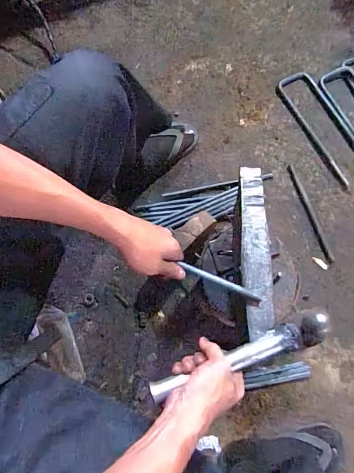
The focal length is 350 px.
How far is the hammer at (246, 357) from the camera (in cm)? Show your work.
Opposite edges: (148, 389), (329, 321)
Real size parallel to the image plane ≈ 25.3 cm
Size in the image = √((329 - 148)² + (389 - 321)²) = 193 px
Depth = focal length · real size / size in the image = 350 · 25.3 / 193 = 45.9 cm
